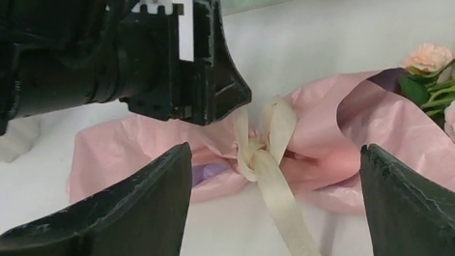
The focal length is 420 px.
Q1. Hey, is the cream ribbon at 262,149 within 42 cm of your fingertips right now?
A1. yes

